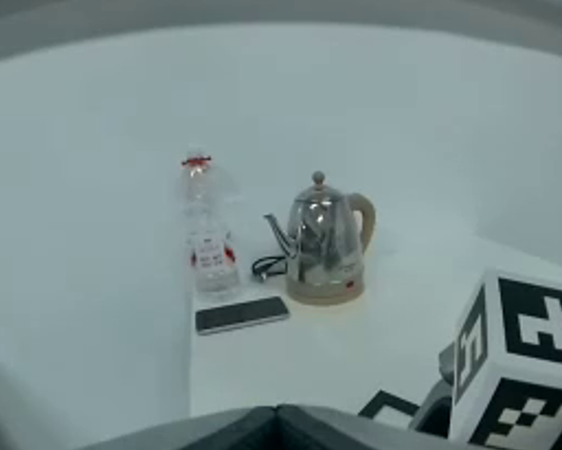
The camera sees the spot at pixel (387,113) at a depth of 76.2 centimetres.
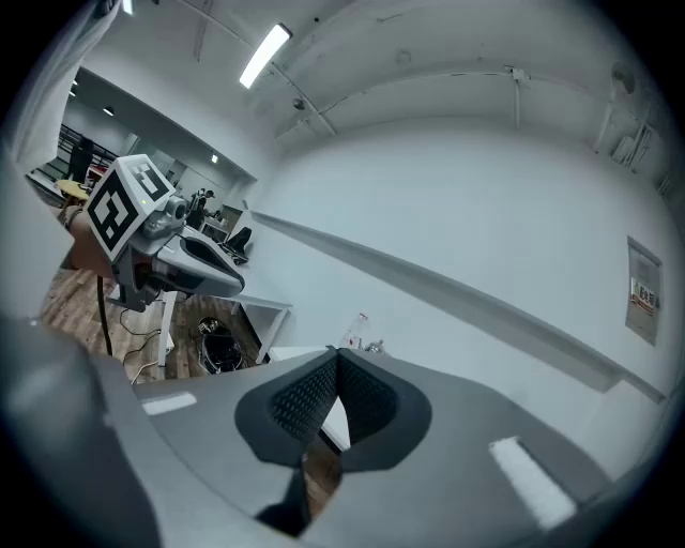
The camera sees the spot at pixel (207,258) at a depth of 17.3 centimetres.
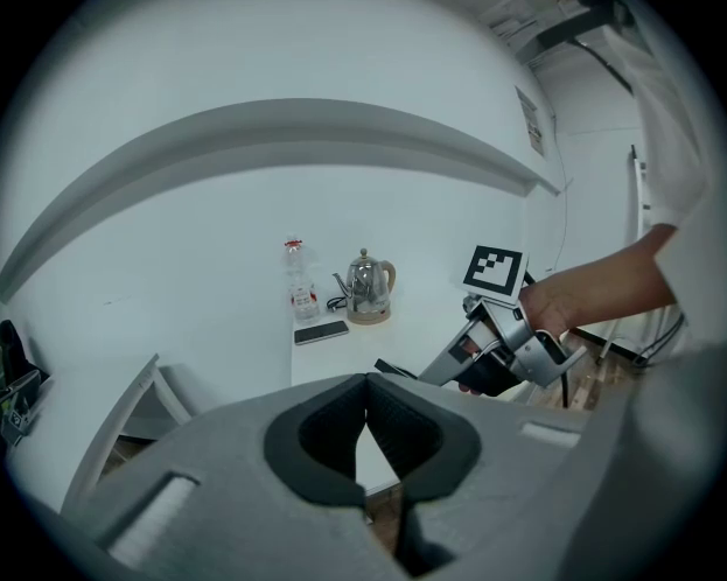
The camera sees the spot at pixel (228,191) at a depth of 48.9 centimetres.
